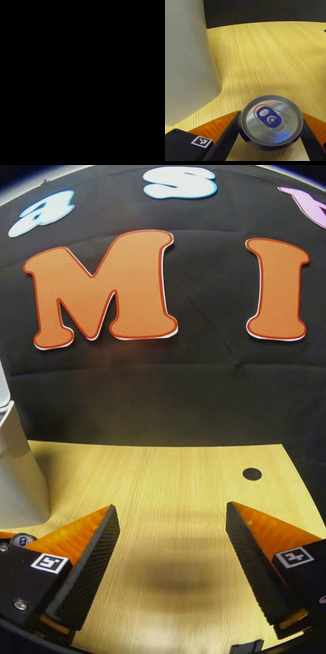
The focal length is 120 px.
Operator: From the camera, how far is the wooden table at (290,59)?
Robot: 31.7 centimeters.
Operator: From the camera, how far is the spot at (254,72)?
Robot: 29.4 centimeters.
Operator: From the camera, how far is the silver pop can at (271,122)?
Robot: 11.0 centimeters.
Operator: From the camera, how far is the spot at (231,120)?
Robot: 13.0 centimeters.
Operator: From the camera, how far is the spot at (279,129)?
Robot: 10.5 centimeters.
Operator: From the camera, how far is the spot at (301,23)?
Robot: 47.2 centimeters.
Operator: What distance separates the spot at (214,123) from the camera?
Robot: 12.2 centimeters.
